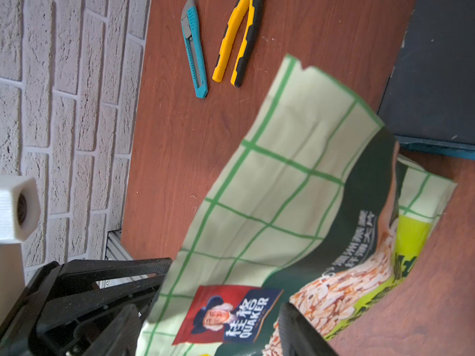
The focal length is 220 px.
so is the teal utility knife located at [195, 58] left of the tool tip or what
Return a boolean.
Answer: true
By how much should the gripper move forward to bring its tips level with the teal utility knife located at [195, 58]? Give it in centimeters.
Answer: 36.4 centimeters
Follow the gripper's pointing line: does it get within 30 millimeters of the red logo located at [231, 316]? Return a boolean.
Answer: true
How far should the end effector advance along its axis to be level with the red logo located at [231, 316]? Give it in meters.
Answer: 0.010 meters
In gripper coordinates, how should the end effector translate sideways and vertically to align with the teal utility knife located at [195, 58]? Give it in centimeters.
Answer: left by 2.9 centimeters; up by 11.1 centimeters
